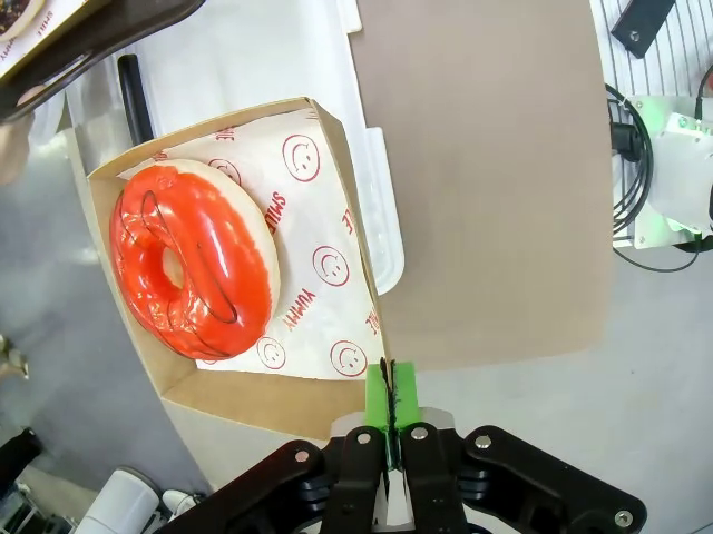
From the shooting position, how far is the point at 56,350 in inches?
77.91

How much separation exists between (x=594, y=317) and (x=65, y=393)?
9.565 ft

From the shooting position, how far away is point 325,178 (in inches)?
5.70

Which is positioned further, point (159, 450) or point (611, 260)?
point (159, 450)

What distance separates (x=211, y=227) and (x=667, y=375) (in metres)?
1.394

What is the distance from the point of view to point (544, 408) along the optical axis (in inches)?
42.79

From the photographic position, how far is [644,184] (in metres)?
0.467

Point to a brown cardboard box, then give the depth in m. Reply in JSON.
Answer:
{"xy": [257, 402], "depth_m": 0.193}

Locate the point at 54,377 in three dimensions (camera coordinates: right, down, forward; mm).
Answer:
(-2008, 705, 2100)

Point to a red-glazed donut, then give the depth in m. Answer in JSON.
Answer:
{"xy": [195, 261], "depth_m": 0.139}

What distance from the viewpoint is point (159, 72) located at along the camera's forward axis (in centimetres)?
39.8

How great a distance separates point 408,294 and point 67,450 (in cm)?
344.5

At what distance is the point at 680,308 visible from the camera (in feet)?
2.764

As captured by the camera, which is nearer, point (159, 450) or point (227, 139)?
point (227, 139)

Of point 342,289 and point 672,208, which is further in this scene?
point 672,208

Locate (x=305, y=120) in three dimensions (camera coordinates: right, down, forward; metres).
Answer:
(-0.018, -0.055, 0.139)

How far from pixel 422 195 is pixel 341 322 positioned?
28.6 cm

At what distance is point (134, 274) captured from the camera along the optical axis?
0.158m

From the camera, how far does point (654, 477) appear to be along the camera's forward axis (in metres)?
1.357
